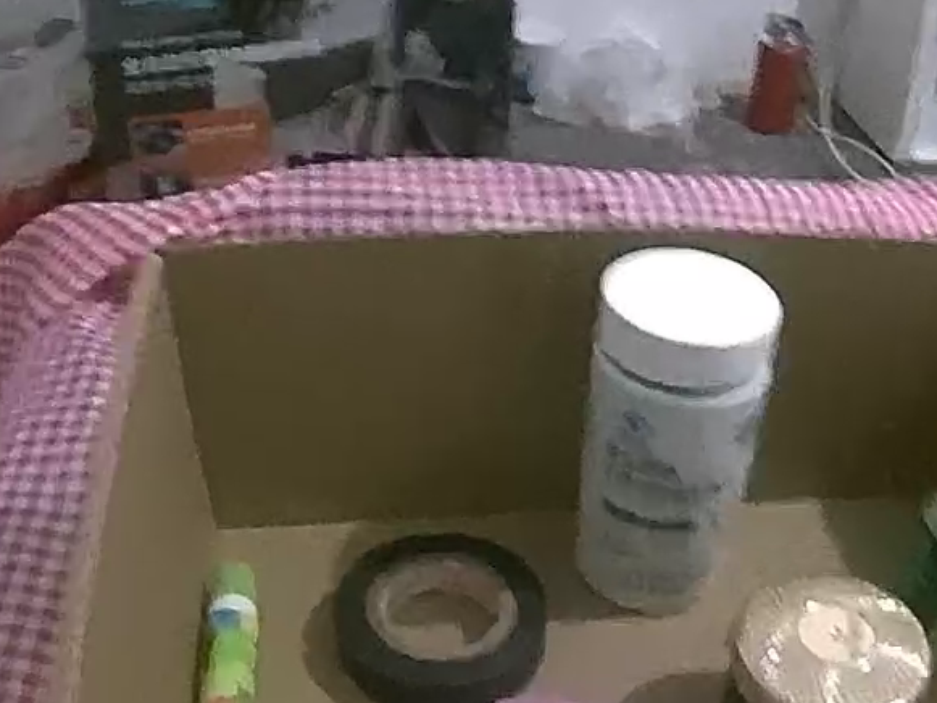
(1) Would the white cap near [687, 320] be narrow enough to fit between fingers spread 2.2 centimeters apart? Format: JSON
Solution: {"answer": false}
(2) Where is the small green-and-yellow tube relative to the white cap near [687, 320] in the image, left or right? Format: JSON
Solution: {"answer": "left"}
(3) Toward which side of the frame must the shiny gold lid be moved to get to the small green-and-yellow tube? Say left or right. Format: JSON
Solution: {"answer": "left"}
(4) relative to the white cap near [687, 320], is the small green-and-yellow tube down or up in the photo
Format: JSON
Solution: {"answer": "down"}
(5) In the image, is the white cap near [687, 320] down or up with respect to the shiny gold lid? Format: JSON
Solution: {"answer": "up"}
